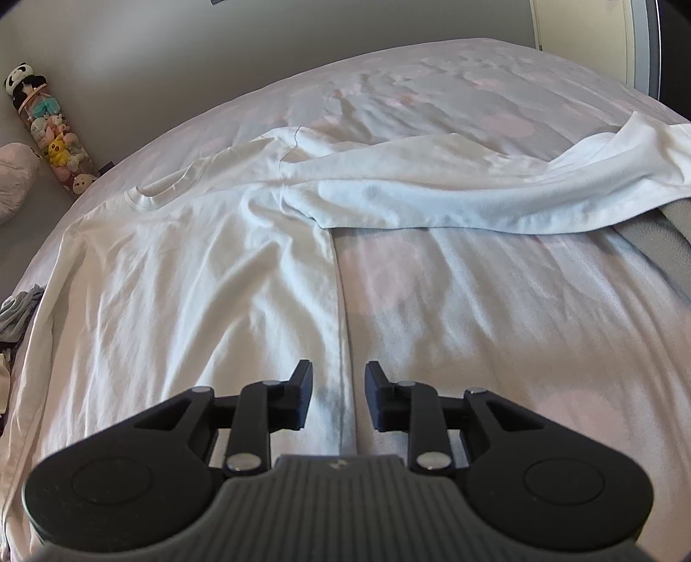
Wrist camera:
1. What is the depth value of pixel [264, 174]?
approximately 32.5 cm
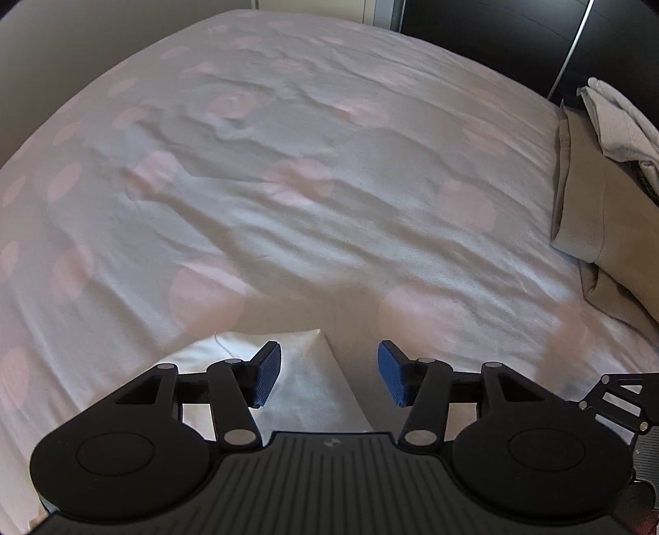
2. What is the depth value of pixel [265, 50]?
approximately 45.1 cm
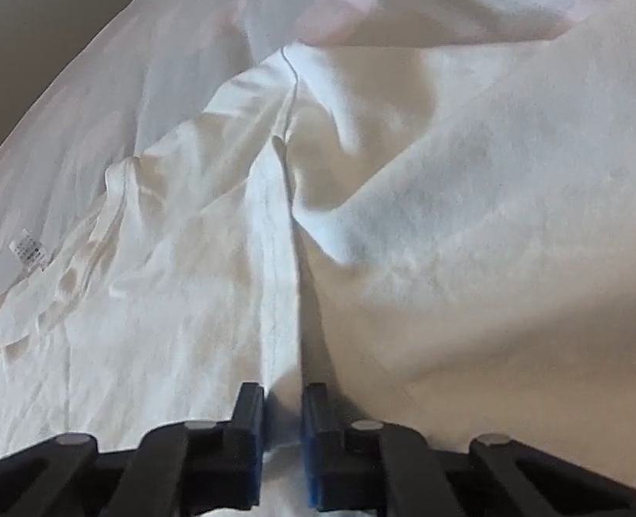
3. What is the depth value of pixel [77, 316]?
approximately 26.5 cm
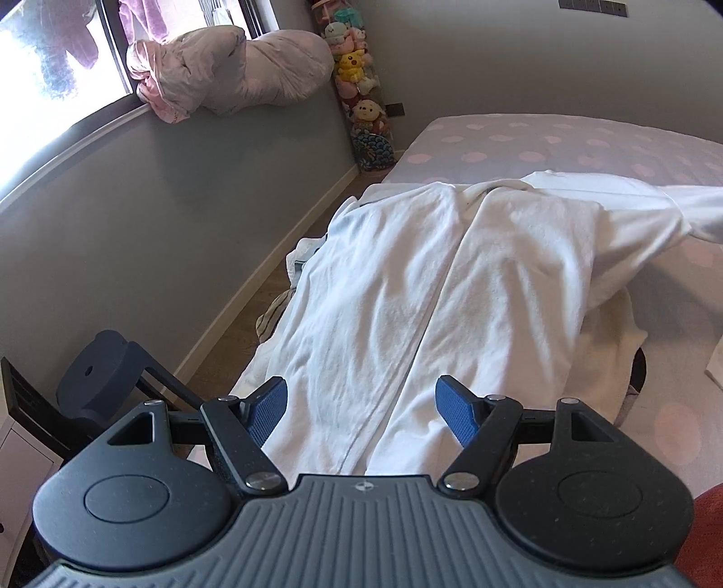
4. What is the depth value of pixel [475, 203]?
approximately 30.0 cm
